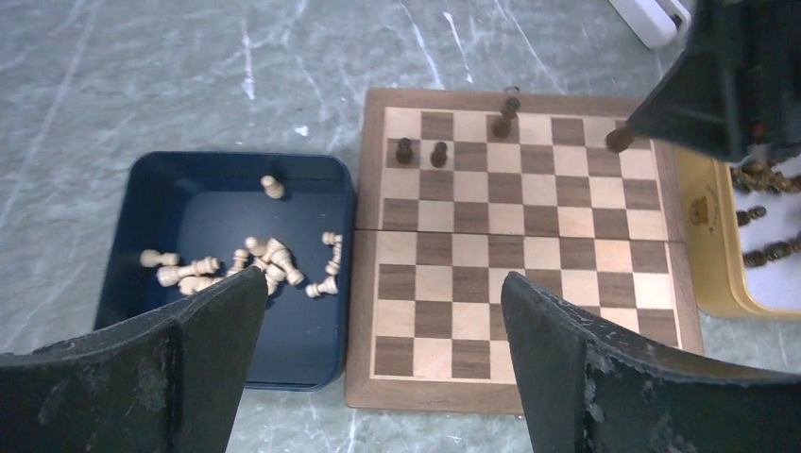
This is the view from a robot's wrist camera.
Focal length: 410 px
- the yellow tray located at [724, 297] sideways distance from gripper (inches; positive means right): 11
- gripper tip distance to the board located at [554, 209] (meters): 0.26
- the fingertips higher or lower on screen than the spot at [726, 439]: higher
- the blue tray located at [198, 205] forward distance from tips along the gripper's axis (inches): 7
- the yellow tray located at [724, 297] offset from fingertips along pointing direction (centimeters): 9
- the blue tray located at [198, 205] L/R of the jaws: left
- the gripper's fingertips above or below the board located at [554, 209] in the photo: below
